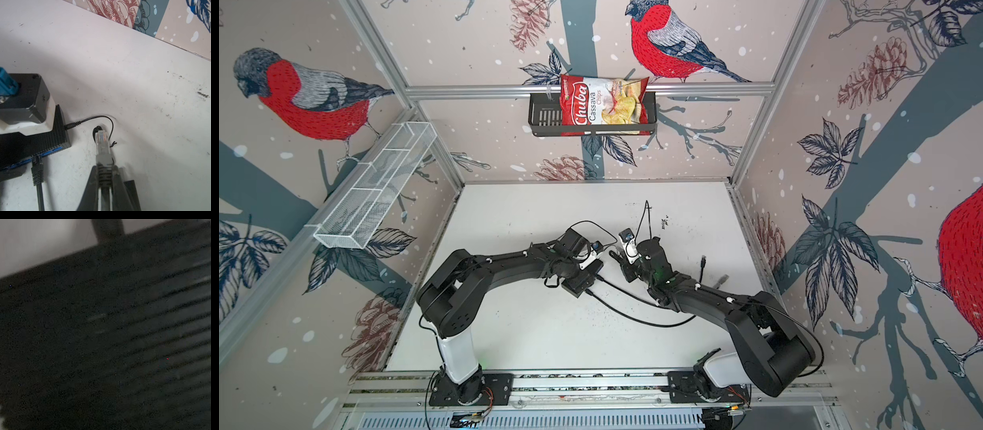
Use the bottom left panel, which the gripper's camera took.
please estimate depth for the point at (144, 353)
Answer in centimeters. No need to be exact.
7 centimeters.
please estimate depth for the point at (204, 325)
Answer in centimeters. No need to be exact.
7 centimeters.
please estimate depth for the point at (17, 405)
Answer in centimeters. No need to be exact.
8 centimeters.
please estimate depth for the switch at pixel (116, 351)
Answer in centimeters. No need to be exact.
7 centimeters.
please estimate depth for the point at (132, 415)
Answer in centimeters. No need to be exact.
8 centimeters.
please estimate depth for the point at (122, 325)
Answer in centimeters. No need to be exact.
7 centimeters.
